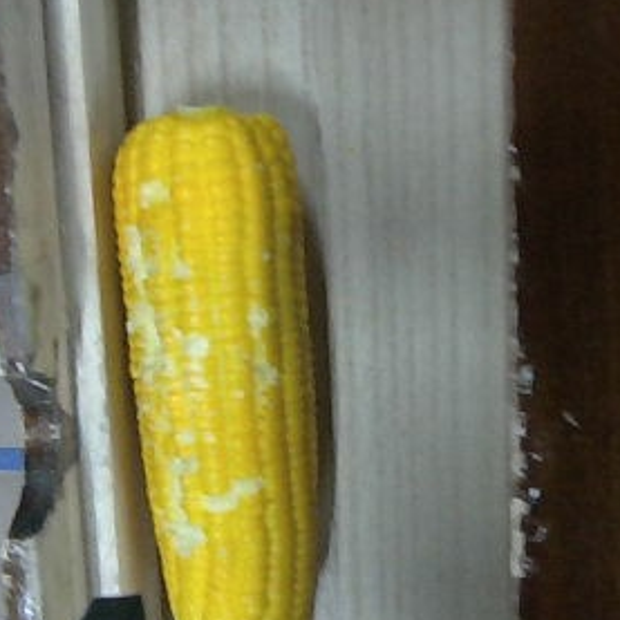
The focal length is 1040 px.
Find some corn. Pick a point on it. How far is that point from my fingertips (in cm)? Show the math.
Where the fingertips would meet: at (455, 613), depth ≈ 16.0 cm
Corn: at (207, 193), depth ≈ 26.6 cm
Forward = object depth - fingertip depth = 26.6 - 16.0 = 10.6 cm
Right of the fingertips ≈ -5.6 cm
Down from the fingertips ≈ -7.0 cm
Distance = √(forward² + right² + down²) = √(10.6² + (-5.6)² + (-7.0)²) = 13.9 cm
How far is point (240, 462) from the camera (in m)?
0.275
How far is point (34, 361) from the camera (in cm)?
25.3
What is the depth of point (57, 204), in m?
0.271
